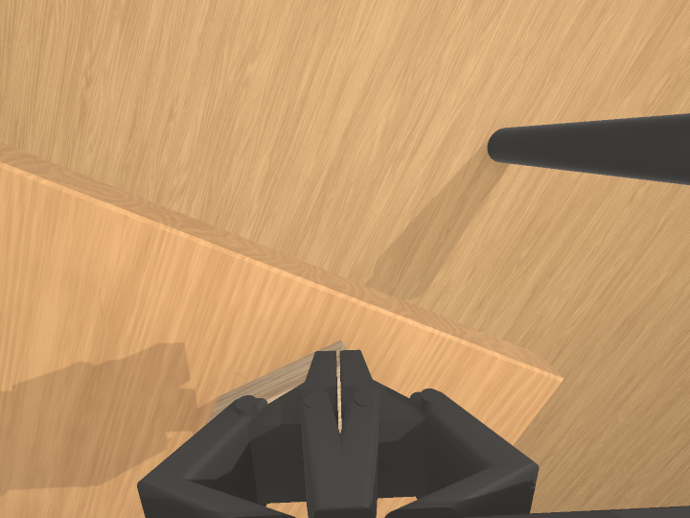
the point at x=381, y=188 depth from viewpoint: 93.3cm
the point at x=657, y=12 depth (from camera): 82.5cm
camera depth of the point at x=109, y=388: 20.0cm
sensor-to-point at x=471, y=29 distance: 81.7cm
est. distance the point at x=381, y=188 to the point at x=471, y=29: 43.3cm
